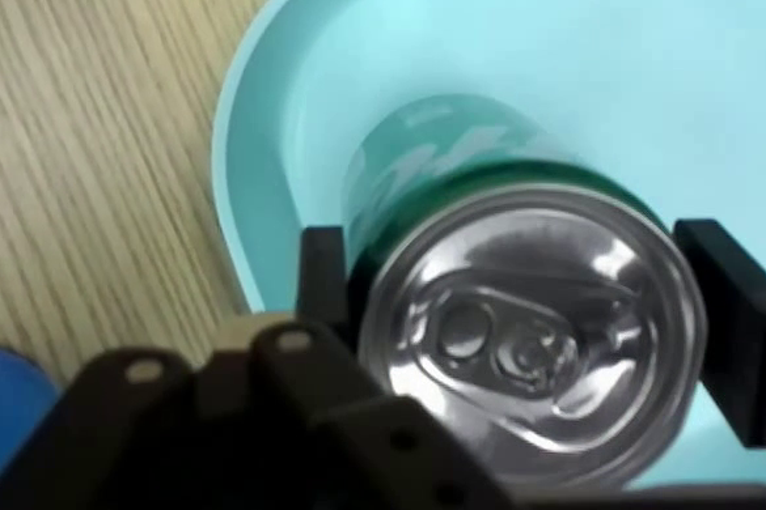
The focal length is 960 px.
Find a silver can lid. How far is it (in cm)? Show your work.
Position in the image: (533, 321)
Endpoints: (420, 224), (677, 432)
Size in the image = sqrt((677 - 420)**2 + (432 - 224)**2) = 331 px
Actual size ~ 5.1 cm
Depth = focal length * actual size / size in the image = 960 * 5.1 / 331 = 14.8 cm
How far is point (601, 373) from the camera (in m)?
0.147
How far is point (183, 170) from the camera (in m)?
0.264
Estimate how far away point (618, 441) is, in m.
0.148
